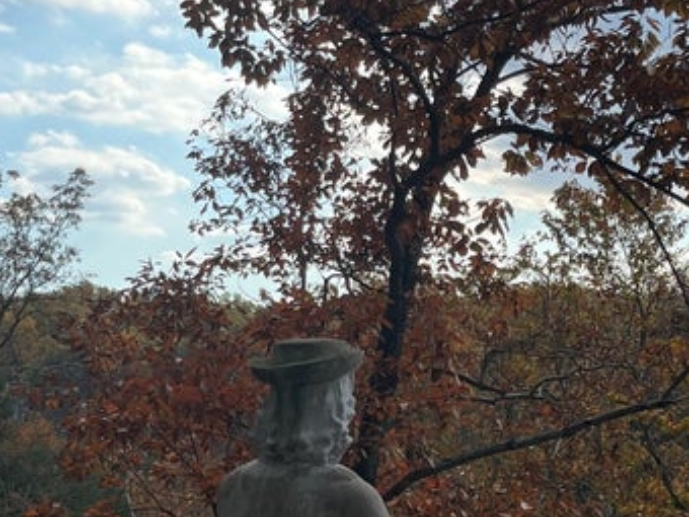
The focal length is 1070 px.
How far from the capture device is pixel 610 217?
18.9 meters

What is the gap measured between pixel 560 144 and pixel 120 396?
11.3 feet

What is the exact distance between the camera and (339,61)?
27.2ft

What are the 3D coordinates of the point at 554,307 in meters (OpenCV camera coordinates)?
(3.90, 0.91, 20.04)

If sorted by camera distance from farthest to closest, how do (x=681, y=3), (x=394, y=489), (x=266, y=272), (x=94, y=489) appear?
(x=94, y=489) > (x=266, y=272) > (x=394, y=489) > (x=681, y=3)

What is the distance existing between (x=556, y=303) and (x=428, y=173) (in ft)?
42.2

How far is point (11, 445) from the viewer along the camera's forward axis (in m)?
24.3

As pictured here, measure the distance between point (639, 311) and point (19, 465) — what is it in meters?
13.2

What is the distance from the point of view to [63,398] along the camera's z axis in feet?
28.9

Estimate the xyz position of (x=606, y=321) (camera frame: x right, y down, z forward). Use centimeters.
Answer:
(463, 111, 1904)

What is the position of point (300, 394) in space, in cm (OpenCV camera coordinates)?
(-14, 43, 343)

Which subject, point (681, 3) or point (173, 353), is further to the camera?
point (173, 353)

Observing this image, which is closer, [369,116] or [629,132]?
[629,132]

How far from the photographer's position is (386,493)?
747 cm

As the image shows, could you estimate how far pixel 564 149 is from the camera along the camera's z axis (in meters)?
7.16

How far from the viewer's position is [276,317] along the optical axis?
767 cm

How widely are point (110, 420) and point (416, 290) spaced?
113 inches

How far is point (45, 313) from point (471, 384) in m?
20.5

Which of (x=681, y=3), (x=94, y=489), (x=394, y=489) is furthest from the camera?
(x=94, y=489)

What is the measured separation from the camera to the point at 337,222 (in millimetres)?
9087

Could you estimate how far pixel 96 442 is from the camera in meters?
7.67

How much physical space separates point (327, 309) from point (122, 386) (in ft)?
5.11

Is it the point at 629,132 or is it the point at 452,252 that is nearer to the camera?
the point at 629,132
